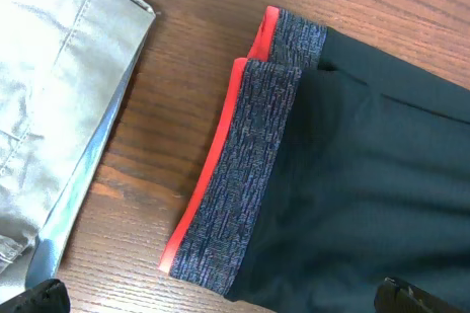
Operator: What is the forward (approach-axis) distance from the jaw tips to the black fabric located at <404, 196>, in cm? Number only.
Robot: 14.2
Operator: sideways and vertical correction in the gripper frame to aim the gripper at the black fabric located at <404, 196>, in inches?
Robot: 5.2 right, 1.8 down
